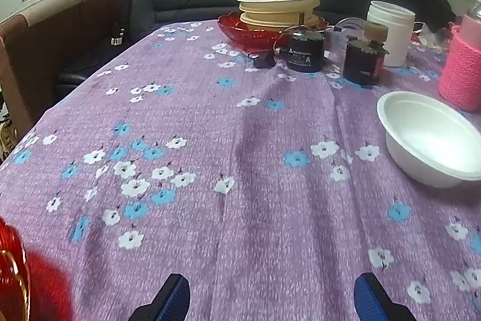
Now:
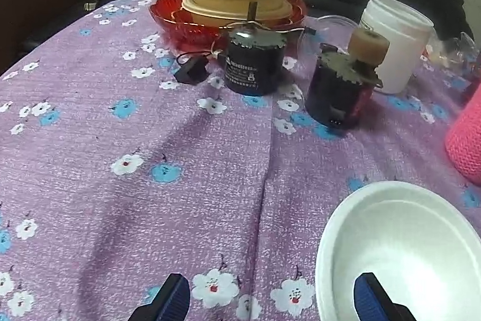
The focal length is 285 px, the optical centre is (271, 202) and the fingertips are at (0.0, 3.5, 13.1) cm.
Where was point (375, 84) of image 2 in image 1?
[385, 53]
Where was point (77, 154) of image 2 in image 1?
[204, 104]
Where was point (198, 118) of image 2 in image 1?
[282, 82]
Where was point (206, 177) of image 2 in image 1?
[301, 105]
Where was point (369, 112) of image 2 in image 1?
[384, 75]
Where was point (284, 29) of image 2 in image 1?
[319, 31]
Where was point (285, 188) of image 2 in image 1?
[347, 109]
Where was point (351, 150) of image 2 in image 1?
[378, 94]
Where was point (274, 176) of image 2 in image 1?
[339, 104]
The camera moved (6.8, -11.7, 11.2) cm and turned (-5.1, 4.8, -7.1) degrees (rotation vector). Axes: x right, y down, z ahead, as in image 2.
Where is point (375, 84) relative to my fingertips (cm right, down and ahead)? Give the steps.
In image 1: (385, 53)
Lens distortion: too large to triangulate
Depth ≈ 21.7 cm
Right of the camera ≈ 9.0 cm
Down from the camera ≈ -10.2 cm
Offset = (right, down, depth) - fingertips = (9.0, -10.2, 21.7) - (0.0, 3.5, 13.1) = (9.0, -13.7, 8.6) cm
If I closed now, would that point be between the fingertips? no
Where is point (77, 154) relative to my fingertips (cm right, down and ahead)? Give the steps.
In image 1: (204, 104)
Lens distortion: too large to triangulate
Depth ≈ 18.9 cm
Right of the camera ≈ -15.7 cm
Down from the camera ≈ -3.9 cm
Offset = (right, down, depth) - fingertips = (-15.7, -3.9, 18.9) - (0.0, 3.5, 13.1) = (-15.7, -7.4, 5.8) cm
If I closed now, would that point be between the fingertips? no
